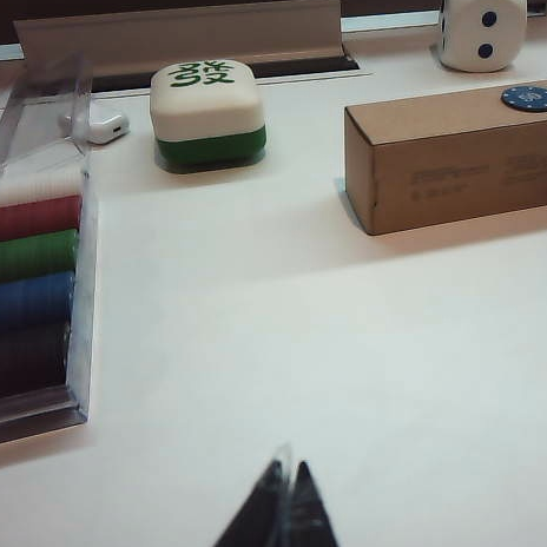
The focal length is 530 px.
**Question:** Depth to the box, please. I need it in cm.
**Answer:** The camera is 36.1 cm from the box.

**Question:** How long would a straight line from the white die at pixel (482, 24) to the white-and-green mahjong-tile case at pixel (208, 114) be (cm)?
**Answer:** About 32.4 cm.

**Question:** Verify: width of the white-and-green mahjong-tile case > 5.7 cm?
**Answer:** yes

